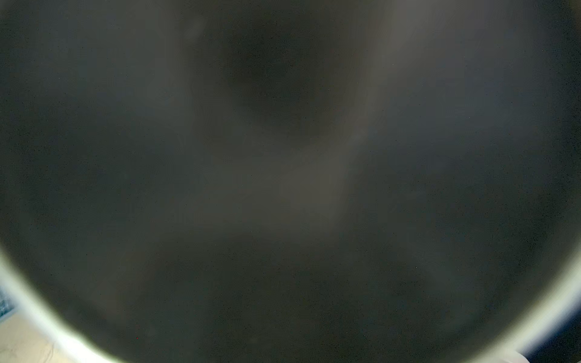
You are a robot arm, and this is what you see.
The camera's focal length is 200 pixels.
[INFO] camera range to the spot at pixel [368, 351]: 2in
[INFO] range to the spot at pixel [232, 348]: 2in
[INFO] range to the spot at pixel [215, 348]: 2in
